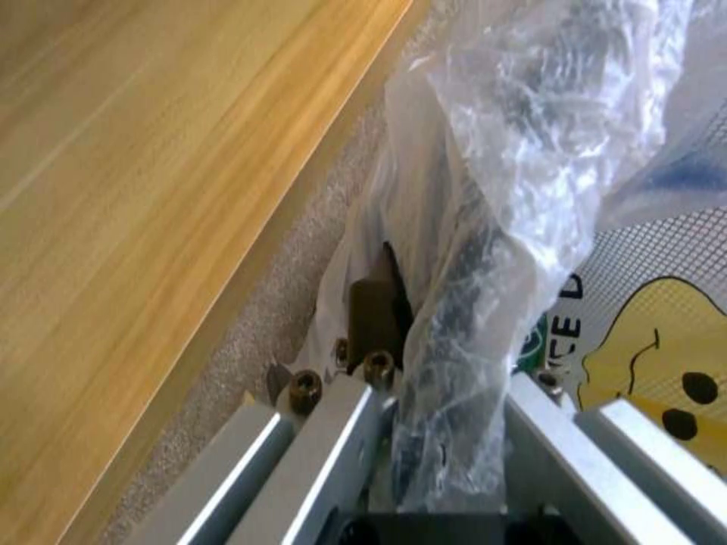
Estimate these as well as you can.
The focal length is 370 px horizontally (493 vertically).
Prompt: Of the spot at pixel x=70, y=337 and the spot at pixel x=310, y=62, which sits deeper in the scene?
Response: spot at pixel x=310, y=62

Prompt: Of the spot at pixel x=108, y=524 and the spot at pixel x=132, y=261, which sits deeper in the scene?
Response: spot at pixel x=108, y=524

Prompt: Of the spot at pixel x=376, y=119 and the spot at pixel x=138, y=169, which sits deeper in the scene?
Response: spot at pixel x=376, y=119

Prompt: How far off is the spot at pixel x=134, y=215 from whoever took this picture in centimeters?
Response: 23.8

